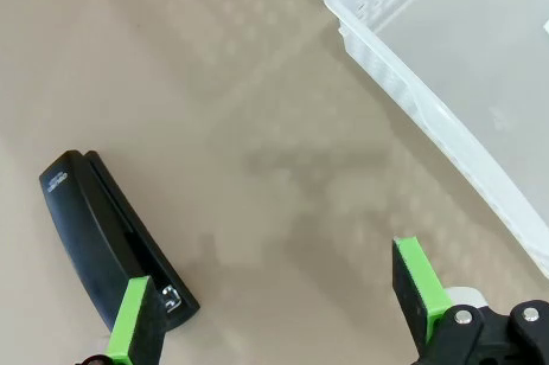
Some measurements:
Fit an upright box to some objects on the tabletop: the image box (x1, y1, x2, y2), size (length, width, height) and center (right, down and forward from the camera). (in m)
1. black stapler: [39, 151, 199, 331]; [0.116, 0.033, 0.051]; [-0.091, 0.037, 0.232] m

